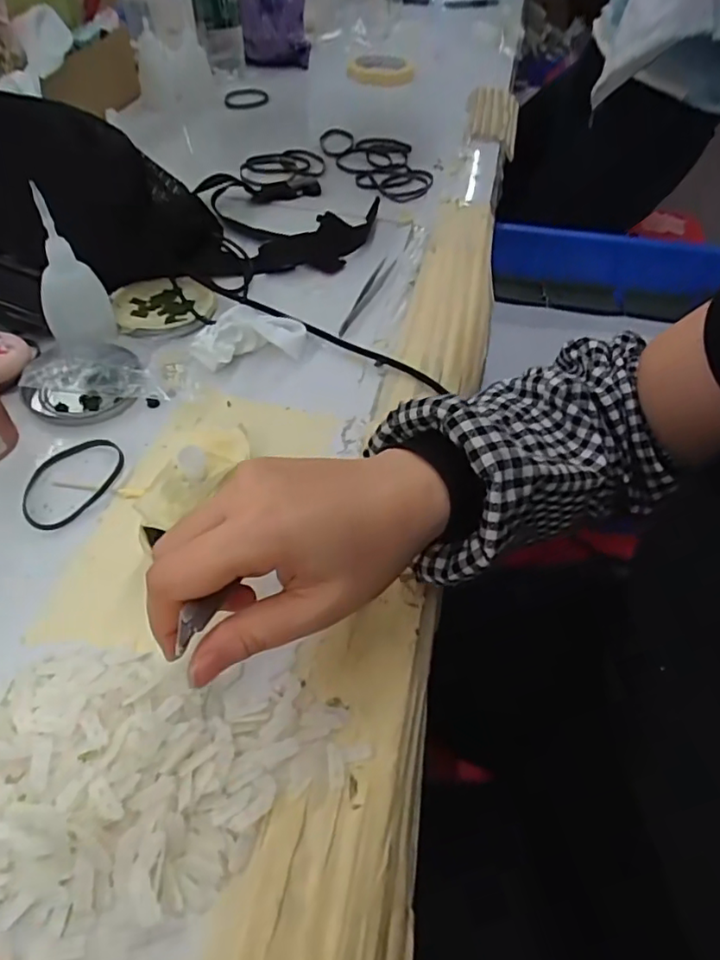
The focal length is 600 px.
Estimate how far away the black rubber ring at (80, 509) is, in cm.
36.9
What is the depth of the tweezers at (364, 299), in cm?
51.2
